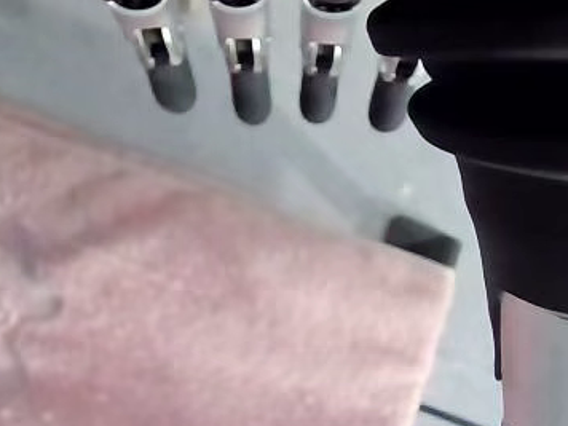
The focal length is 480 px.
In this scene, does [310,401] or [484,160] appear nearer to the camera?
[484,160]

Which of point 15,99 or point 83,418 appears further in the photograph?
point 15,99

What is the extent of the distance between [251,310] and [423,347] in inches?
4.57

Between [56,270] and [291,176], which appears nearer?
[56,270]

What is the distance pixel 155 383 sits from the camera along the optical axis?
0.864ft

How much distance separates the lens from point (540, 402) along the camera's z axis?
8.0 cm

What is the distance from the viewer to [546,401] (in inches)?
3.09

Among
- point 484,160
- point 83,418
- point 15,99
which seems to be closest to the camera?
point 484,160

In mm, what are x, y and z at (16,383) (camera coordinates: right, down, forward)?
(-144, 92, 259)

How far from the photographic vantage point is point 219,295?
0.28 meters

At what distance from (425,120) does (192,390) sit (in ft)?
0.77

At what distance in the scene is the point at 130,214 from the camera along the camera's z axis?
29.7cm

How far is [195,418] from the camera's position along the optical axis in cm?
26.4

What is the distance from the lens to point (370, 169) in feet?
1.31

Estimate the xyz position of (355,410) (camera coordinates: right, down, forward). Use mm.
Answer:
(42, 116, 278)

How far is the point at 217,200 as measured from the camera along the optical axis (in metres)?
0.30

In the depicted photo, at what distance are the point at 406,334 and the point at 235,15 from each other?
0.753 feet

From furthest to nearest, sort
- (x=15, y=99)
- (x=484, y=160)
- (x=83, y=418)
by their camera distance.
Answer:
(x=15, y=99) → (x=83, y=418) → (x=484, y=160)

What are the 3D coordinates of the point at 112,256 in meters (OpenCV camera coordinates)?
(-0.100, 0.026, 0.282)

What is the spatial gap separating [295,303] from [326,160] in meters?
0.14

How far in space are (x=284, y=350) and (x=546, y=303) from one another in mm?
221

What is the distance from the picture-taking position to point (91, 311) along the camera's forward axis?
263mm
